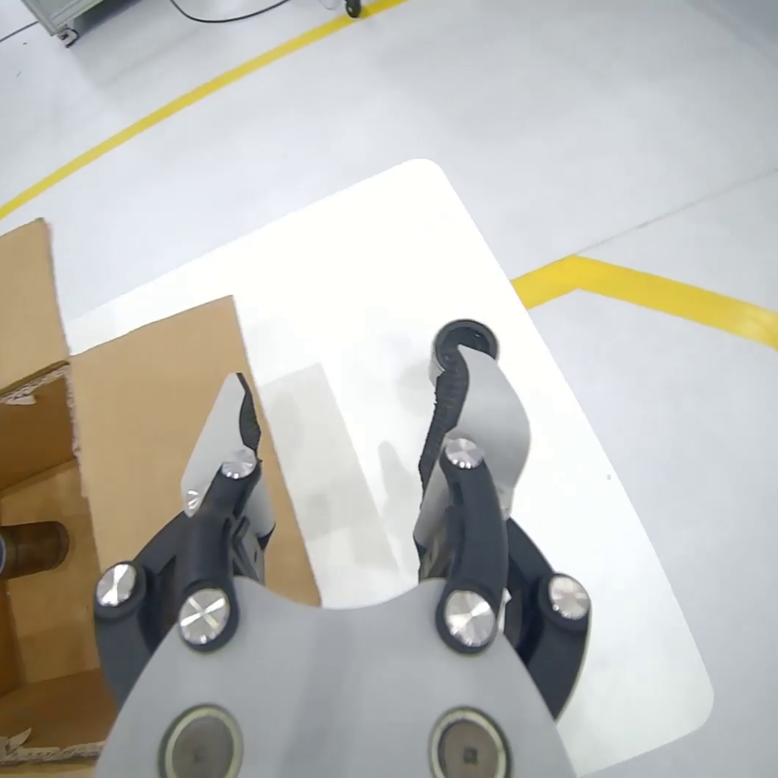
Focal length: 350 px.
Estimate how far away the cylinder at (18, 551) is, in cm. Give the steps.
Real size ≈ 4.9 cm
Edges: (14, 525), (23, 576)
Apparent size = sqrt((23 - 14)^2 + (576 - 525)^2) = 52 px
Distance from the camera = focal length * real size / apparent size = 350 * 4.9 / 52 = 33.0 cm
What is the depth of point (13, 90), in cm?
204.5
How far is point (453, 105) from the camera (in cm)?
117.9
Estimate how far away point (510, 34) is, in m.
1.203
